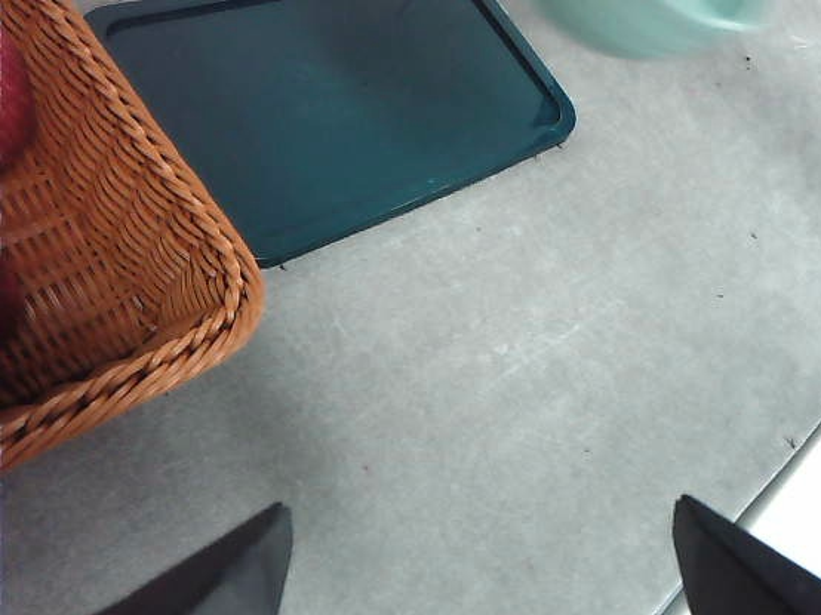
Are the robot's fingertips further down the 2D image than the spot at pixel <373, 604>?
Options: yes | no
no
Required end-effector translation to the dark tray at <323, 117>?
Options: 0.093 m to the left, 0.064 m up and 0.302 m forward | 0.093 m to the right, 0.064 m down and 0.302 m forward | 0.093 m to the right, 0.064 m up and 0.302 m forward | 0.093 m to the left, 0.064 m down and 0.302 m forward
0.093 m to the left, 0.064 m up and 0.302 m forward
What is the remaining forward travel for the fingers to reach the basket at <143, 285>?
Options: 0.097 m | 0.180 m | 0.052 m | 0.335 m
0.180 m
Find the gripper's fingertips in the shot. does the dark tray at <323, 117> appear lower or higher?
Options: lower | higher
higher
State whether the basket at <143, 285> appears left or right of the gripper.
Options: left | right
left
